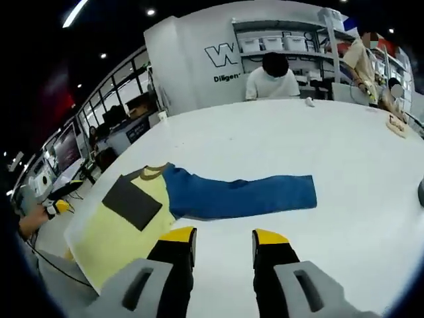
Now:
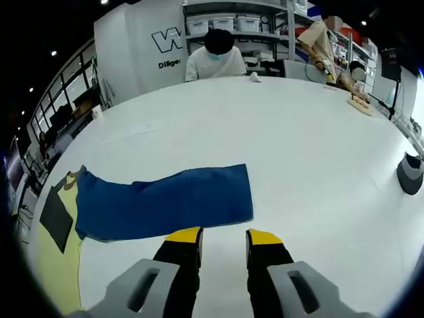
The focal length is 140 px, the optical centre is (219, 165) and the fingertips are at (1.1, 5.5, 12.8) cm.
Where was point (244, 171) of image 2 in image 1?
[310, 180]
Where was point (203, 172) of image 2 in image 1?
[287, 179]
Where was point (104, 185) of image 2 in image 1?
[201, 180]
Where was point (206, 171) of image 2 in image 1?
[288, 178]
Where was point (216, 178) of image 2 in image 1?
[294, 183]
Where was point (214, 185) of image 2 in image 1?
[293, 189]
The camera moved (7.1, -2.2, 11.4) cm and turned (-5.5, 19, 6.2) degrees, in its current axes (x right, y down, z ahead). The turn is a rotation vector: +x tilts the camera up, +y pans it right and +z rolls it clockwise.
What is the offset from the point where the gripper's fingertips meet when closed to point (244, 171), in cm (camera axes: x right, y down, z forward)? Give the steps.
Same point in image 1: (310, 180)
Lens distortion: too large to triangulate
Depth by eye ≈ 20.4 cm
Right of the camera = (x - centre x) × depth / focal length = (244 - 219) × 20.4 / 140 = 3.6 cm
Down from the camera = (y - centre y) × depth / focal length = (171 - 165) × 20.4 / 140 = 0.9 cm
From the fingertips = (right, down, depth) - fingertips = (3.6, 0.9, 20.4) - (1.1, 5.5, 12.8) = (2.5, -4.6, 7.6) cm
Between the fingers? no
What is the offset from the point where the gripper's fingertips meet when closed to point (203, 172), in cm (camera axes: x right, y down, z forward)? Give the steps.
Same point in image 1: (287, 179)
Lens distortion: too large to triangulate
Depth by eye ≈ 20.5 cm
Right of the camera = (x - centre x) × depth / focal length = (203 - 219) × 20.5 / 140 = -2.3 cm
Down from the camera = (y - centre y) × depth / focal length = (172 - 165) × 20.5 / 140 = 1.0 cm
From the fingertips = (right, down, depth) - fingertips = (-2.3, 1.0, 20.5) - (1.1, 5.5, 12.8) = (-3.4, -4.5, 7.7) cm
Between the fingers? no
